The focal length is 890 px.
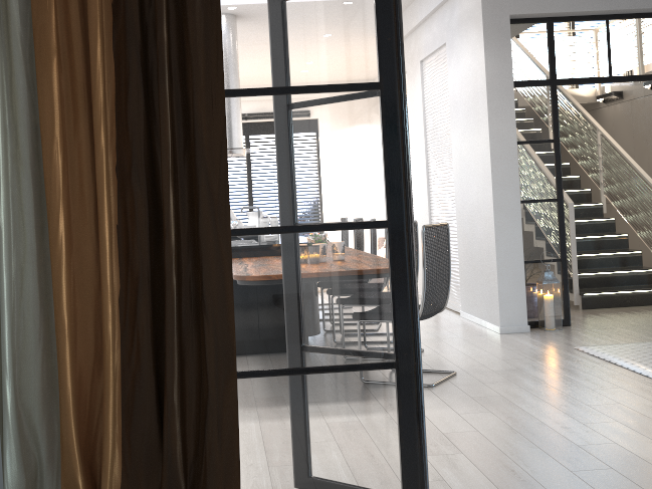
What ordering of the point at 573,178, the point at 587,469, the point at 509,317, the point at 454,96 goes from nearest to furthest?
the point at 587,469 → the point at 509,317 → the point at 454,96 → the point at 573,178

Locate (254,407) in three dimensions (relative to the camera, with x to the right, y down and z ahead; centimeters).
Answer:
(-26, 60, 330)

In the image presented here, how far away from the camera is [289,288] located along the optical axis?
10.8ft

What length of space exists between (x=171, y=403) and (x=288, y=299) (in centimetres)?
64

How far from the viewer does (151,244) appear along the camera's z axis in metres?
2.91

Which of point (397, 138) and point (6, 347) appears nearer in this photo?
point (6, 347)

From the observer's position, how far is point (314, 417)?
3329 millimetres

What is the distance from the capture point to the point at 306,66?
3.27 metres

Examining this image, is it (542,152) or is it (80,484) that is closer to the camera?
(80,484)

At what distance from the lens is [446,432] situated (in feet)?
15.1

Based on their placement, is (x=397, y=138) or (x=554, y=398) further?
(x=554, y=398)

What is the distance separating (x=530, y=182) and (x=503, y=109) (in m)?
0.71

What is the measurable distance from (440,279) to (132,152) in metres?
3.36

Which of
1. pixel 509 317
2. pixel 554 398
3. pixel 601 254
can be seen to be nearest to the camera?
pixel 554 398

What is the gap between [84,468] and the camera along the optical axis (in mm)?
2877

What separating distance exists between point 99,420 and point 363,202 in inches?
47.8

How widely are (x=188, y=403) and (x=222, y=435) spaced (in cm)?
17

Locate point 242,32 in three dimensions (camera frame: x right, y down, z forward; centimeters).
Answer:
(-31, -78, 324)

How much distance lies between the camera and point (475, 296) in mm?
8391

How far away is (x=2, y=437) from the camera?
290 centimetres

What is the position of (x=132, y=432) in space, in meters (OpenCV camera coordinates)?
(-0.64, 0.62, 2.92)

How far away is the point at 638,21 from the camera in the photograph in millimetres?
7964

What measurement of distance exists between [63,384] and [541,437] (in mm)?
2528
